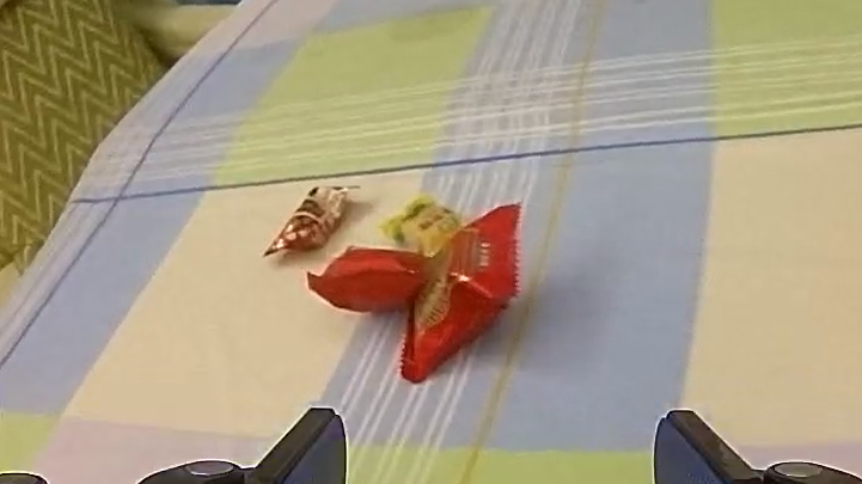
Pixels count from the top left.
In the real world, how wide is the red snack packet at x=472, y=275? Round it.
3 cm
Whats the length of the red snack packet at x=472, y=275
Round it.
7 cm
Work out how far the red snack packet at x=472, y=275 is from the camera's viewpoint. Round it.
34 cm
